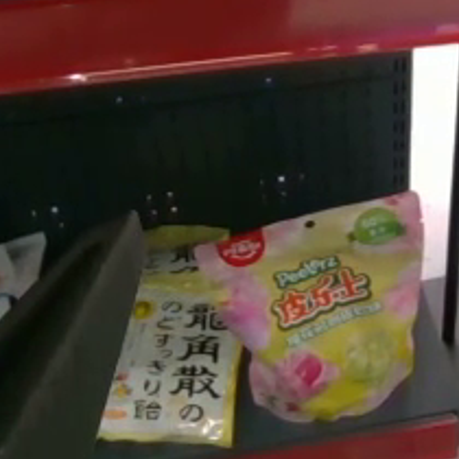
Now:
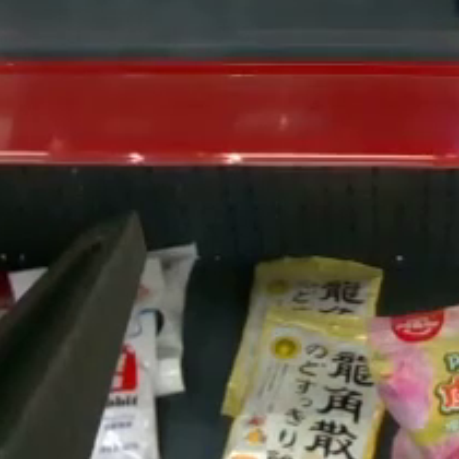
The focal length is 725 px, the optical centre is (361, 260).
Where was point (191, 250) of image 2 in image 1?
[39, 237]
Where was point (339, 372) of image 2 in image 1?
[195, 322]
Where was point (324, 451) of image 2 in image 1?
[188, 392]
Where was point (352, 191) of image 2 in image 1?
[186, 157]
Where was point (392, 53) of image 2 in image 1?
out of view
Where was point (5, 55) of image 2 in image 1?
out of view
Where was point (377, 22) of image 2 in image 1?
out of view
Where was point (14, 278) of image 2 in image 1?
out of view
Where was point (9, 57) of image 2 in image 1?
out of view
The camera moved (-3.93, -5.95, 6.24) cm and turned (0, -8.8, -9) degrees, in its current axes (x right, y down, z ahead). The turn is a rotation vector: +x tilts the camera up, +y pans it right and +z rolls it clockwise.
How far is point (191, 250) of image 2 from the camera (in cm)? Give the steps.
Match in image 1: (39, 237)
Lens distortion: small
Corrected for the turn = (39, 237) rotated by (0, 8.8, 9) degrees = (171, 199)
Shift in y = 199 - 250 = -51 px
Pixels from centre = 199 - 260 = -61 px
Depth = (focal length × move down - pixels from centre × move ahead) / shift = (725 × (-5.95) - (-61) × 6.24) / (-51) = (-4313.75 - (-380.64)) / (-51) = -3933.11 / (-51) = 77.1 cm
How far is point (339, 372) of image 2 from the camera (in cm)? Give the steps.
Match in image 1: (195, 322)
Lens distortion: small
Corrected for the turn = (195, 322) rotated by (0, 8.8, 9) degrees = (301, 303)
Shift in y = 303 - 372 = -69 px
Pixels from centre = 303 - 260 = 43 px
Depth = (focal length × move down - pixels from centre × move ahead) / shift = (725 × (-5.95) - 43 × 6.24) / (-69) = (-4313.75 - 268.32) / (-69) = -4582.07 / (-69) = 66.4 cm
